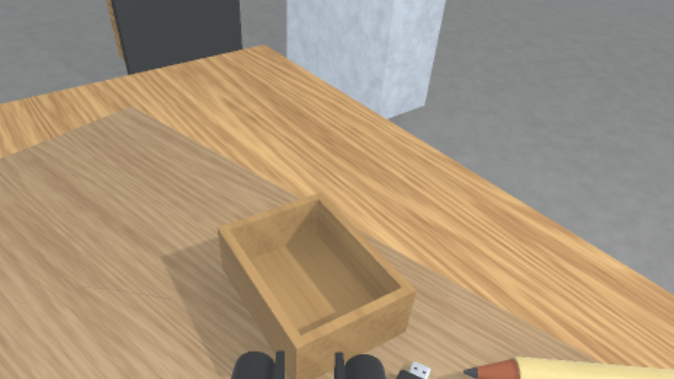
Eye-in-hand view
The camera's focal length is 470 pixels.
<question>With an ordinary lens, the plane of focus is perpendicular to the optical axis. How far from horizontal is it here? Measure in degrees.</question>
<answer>About 53°</answer>
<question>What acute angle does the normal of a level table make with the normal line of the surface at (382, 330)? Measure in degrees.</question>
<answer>About 90°</answer>
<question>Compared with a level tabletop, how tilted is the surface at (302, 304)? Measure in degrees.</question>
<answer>About 0°</answer>
